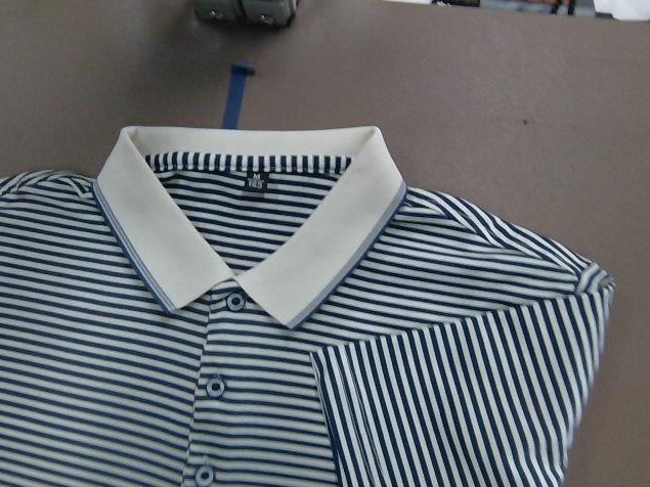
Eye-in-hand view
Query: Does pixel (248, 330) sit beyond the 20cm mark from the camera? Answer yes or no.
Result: yes
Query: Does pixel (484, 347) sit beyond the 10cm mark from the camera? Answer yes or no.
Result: yes
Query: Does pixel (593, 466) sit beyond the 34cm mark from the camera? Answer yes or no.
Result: no
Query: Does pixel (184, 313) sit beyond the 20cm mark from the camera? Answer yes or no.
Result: yes
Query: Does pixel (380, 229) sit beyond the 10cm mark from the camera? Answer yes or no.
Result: yes
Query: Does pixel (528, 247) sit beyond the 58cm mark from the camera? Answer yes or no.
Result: no
